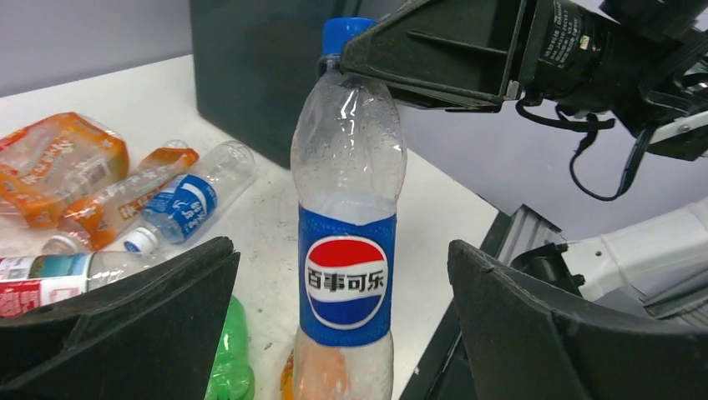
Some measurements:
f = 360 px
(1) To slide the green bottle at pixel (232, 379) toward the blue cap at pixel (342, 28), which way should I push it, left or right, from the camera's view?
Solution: right
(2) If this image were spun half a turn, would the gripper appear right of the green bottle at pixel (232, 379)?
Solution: no
